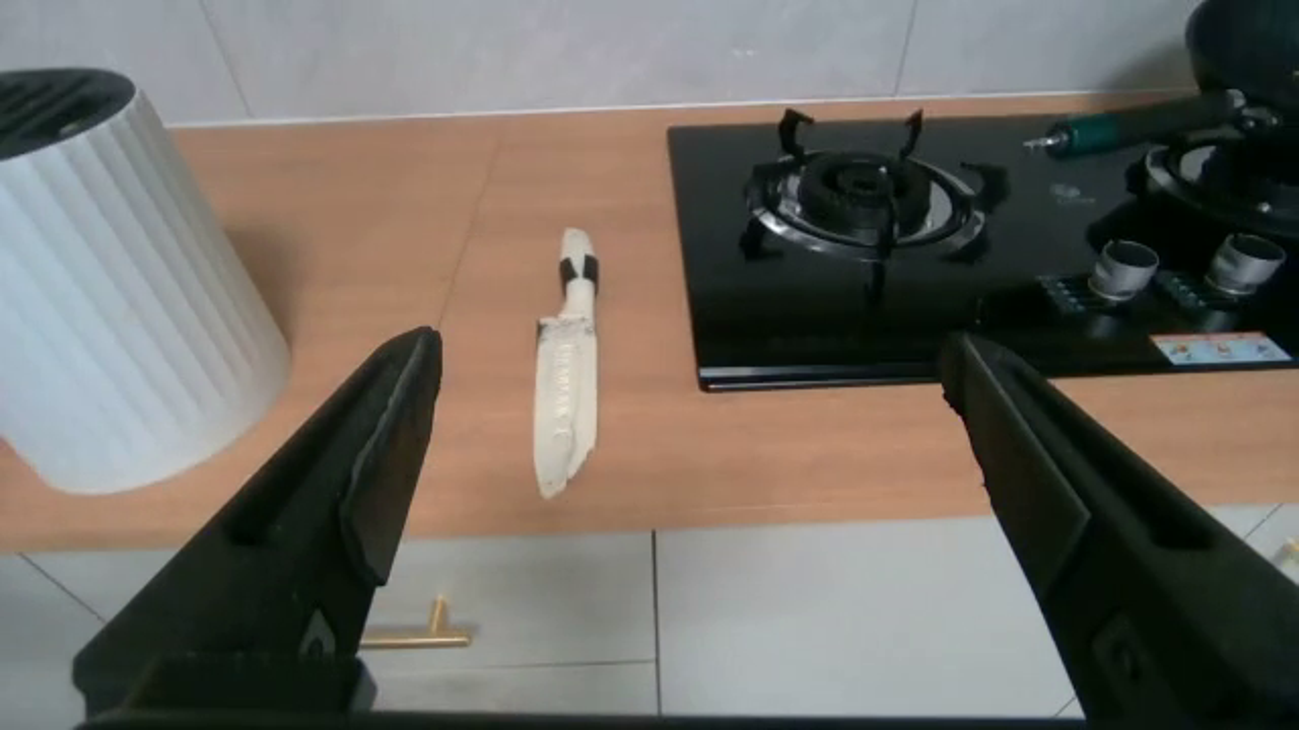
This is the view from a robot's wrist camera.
(1) width check, the knife vs 2.4 cm: is it wider
Solution: yes
(2) Camera distance of the knife? [centimetres]
Solution: about 39.4 cm
